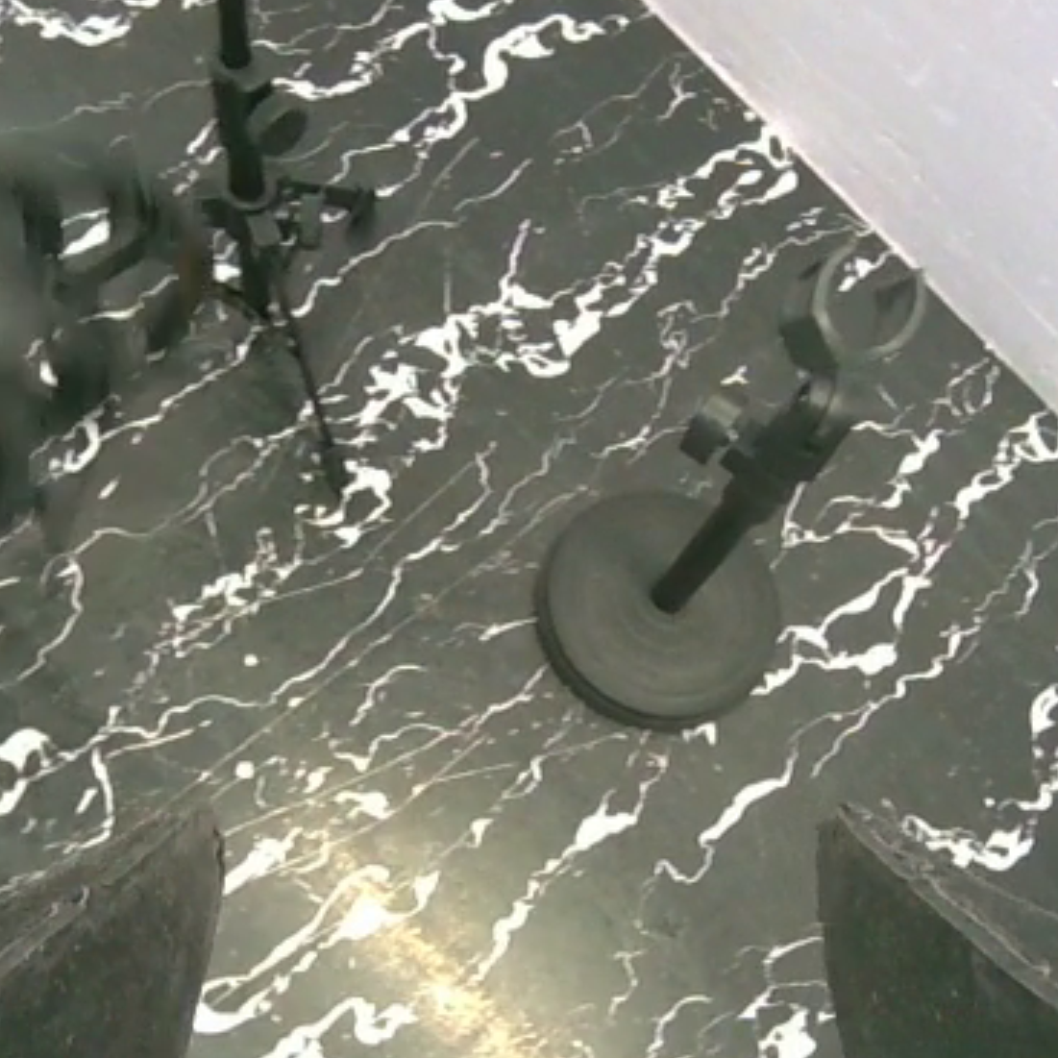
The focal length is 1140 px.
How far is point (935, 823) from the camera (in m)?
0.528
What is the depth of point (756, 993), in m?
0.491
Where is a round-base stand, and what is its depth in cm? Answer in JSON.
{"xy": [655, 670], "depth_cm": 50.9}
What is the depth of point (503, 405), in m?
0.553
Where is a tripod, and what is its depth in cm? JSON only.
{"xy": [272, 209], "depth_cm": 45.5}
